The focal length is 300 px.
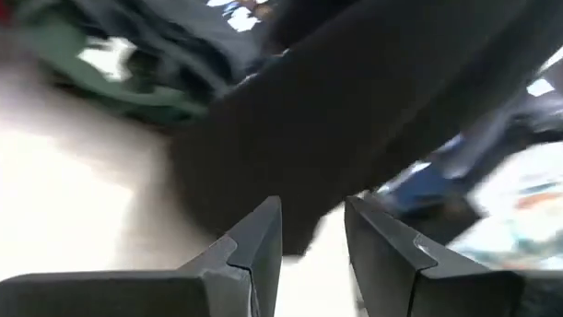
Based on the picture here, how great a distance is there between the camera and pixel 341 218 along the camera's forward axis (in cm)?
61.8

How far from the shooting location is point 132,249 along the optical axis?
0.300 metres

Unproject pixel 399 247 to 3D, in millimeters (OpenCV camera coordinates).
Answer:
(27, 20, 67)

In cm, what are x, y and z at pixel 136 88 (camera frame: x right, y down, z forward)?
(-17.6, -8.5, 36.4)

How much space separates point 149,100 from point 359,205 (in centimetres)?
34.7

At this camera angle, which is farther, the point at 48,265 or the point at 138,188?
the point at 138,188

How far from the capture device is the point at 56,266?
25.1 cm

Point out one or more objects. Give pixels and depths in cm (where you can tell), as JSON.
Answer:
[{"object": "pale label", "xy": [109, 69], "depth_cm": 35.2}, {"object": "black garment", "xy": [375, 100]}]

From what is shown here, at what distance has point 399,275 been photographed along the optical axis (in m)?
0.064

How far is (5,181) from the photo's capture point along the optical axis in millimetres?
270

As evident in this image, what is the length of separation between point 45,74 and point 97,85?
0.089m

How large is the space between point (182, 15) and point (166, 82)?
0.107 meters

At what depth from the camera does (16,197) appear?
0.267 meters

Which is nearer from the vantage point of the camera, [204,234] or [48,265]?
[48,265]

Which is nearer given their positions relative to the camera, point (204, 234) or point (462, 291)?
point (462, 291)

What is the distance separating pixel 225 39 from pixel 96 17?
16.4cm

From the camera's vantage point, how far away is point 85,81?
351 millimetres

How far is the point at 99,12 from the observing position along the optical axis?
0.349 metres
